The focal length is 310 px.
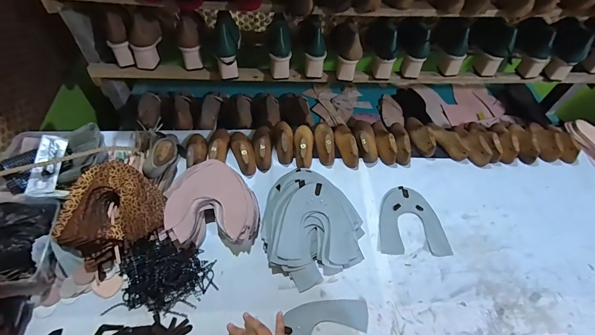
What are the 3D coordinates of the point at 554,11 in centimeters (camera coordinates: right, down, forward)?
(61.8, -37.4, 73.9)

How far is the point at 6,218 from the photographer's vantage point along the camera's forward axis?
578mm

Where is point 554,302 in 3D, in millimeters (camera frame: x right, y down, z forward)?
(527, 275, 630)

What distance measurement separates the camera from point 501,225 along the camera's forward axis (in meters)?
0.730

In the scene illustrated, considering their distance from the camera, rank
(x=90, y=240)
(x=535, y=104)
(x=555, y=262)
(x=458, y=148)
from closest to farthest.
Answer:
(x=90, y=240) < (x=555, y=262) < (x=458, y=148) < (x=535, y=104)

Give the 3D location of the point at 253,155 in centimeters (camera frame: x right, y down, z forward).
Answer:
(-11.4, -3.1, 78.9)

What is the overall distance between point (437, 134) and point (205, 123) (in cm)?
67.0

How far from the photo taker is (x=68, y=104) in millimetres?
1042

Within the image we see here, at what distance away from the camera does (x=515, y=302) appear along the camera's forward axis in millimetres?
623

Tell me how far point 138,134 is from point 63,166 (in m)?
0.177

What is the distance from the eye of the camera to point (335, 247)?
650 mm

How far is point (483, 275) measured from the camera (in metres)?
0.656

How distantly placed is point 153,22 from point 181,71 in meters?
0.135

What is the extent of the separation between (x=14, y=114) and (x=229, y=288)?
0.715 m

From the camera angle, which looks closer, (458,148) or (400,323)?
(400,323)

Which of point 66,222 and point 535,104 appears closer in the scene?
point 66,222

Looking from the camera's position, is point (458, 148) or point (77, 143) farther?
point (458, 148)

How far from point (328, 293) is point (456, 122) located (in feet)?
2.747

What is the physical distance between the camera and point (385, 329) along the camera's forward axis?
22.93 inches

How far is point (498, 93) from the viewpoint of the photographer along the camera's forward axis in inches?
47.89

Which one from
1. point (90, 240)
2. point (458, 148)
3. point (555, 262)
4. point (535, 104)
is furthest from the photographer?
point (535, 104)

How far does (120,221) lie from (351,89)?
0.903 metres

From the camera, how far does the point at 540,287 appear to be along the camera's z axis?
2.106 feet
